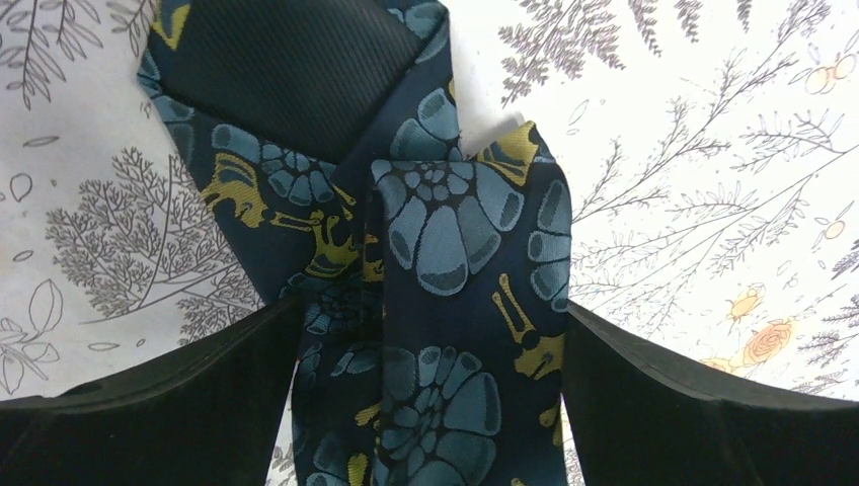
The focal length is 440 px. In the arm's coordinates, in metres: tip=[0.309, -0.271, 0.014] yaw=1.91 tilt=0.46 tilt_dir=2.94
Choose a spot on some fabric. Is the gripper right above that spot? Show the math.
Fabric: pixel (412, 235)
Spot straight below the gripper: (425, 302)
Offset right in the image ≈ -0.010 m
Offset up in the image ≈ 0.040 m
Image right, in the arm's axes = (cos(yaw), sin(yaw)) = (cos(1.91), sin(1.91)) = (-0.333, 0.943)
Image up, in the arm's axes = (-sin(yaw), cos(yaw)) = (-0.943, -0.333)
Move = offset right * image right + offset up * image up = -0.010 * (-0.333, 0.943) + 0.040 * (-0.943, -0.333) = (-0.034, -0.023) m
New position = tip + move = (0.309, -0.271) + (-0.034, -0.023) = (0.275, -0.294) m
Length of the move = sqrt((-0.034)^2 + (-0.023)^2) = 0.041 m
Lined up (within 0.02 m)? 0.041 >= 0.02, so no
